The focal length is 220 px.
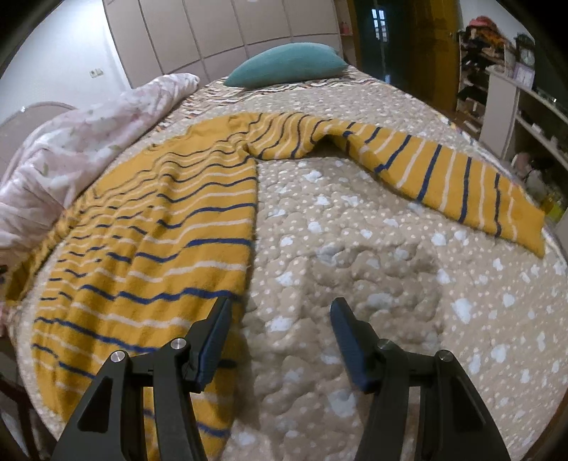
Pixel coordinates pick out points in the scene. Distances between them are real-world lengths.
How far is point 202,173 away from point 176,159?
8.5cm

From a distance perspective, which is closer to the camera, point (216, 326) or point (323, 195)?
point (216, 326)

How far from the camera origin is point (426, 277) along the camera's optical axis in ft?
0.387

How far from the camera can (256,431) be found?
0.086 meters

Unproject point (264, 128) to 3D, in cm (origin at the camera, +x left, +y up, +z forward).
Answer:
(2.2, 15.4, 25.9)

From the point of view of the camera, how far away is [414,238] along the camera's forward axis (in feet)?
0.452

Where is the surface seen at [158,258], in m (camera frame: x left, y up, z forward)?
(0.102, -0.012, 0.162)

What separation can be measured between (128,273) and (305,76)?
71.8 centimetres

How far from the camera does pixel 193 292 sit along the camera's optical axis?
12.9 centimetres

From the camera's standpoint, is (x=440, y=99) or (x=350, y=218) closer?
(x=350, y=218)

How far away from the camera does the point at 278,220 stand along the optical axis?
17.5cm

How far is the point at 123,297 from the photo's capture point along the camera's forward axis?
13.7 cm

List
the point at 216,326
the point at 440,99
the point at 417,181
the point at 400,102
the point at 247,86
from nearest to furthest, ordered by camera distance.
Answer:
the point at 216,326 → the point at 417,181 → the point at 400,102 → the point at 247,86 → the point at 440,99

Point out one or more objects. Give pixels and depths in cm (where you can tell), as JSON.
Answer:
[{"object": "crumpled pink floral blanket", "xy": [82, 142]}, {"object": "teal pillow", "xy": [288, 64], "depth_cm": 51.6}]

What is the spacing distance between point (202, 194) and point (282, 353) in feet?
0.517

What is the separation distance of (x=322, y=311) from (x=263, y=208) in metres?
0.103

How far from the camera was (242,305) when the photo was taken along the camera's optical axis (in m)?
0.135

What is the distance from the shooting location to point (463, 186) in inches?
5.59
